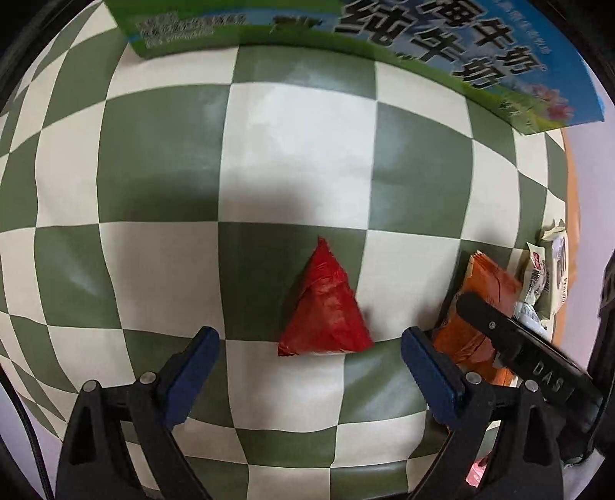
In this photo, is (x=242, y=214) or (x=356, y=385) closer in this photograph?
(x=242, y=214)

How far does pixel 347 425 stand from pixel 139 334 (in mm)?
171

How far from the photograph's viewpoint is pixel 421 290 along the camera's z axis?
0.133 meters

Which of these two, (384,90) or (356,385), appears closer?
(384,90)

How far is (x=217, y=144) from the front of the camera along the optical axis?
0.311ft

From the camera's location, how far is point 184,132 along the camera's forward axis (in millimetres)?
89

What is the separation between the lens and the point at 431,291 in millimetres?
135

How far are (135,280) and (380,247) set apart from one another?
138 millimetres

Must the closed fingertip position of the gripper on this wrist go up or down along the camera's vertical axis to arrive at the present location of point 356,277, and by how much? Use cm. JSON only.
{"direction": "up", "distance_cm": 2.7}

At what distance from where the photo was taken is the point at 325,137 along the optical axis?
10.2 centimetres

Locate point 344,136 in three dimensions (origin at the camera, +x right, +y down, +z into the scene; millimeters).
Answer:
(19, -63, 103)

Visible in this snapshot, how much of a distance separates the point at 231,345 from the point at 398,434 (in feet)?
0.573

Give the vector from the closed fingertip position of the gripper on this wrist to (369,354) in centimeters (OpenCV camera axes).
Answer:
(4.1, 2.6, 1.4)

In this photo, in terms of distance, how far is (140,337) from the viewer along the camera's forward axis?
0.389 ft

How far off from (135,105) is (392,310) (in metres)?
0.191

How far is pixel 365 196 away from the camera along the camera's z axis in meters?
0.112

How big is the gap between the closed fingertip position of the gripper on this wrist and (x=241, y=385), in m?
0.064

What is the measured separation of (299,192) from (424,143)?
3.12 inches

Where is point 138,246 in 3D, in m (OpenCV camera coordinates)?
(-0.089, -0.009, 0.101)

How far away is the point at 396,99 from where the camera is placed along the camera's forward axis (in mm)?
101

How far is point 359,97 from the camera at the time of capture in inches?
3.87

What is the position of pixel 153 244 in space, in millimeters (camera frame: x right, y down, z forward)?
(-79, -10, 102)

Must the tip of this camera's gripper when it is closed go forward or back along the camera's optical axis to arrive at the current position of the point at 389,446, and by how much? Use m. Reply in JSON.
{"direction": "forward", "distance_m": 0.034}

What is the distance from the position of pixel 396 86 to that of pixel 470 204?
0.087 m

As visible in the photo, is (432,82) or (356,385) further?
(356,385)
